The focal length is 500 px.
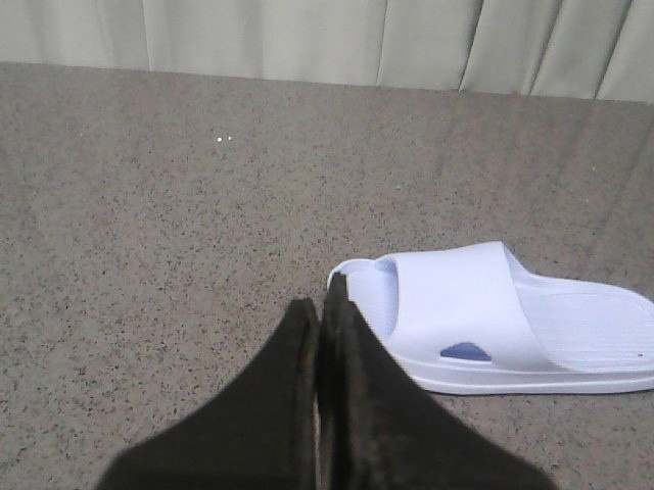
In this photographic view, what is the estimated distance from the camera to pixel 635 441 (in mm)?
300

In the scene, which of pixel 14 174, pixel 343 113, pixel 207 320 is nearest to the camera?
pixel 207 320

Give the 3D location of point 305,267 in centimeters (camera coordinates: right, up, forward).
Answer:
(-1.8, -3.7, 40.2)

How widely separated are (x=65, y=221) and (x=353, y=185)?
261mm

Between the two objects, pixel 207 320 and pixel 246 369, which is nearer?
pixel 246 369

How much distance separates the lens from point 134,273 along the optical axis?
387mm

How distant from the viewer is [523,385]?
0.314m

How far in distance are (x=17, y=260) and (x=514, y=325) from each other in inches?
14.29

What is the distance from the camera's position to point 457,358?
12.22 inches

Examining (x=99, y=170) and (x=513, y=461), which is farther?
(x=99, y=170)

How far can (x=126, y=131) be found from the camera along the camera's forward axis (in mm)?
561

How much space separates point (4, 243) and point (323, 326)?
15.21 inches

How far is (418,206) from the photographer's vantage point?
0.478 meters

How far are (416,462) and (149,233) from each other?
399 millimetres

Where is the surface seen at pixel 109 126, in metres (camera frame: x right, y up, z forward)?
(-0.245, 0.108, 0.567)

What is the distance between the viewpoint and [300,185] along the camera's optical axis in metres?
0.495

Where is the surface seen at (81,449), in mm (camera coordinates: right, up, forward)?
(-136, -125, 278)

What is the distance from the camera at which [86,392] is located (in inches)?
12.03

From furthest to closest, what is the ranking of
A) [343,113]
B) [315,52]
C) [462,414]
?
[315,52]
[343,113]
[462,414]

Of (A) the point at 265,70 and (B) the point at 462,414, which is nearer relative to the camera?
(B) the point at 462,414

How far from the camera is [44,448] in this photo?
0.277m

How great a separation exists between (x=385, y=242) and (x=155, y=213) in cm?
20.5

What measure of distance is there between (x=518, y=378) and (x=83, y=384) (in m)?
0.267
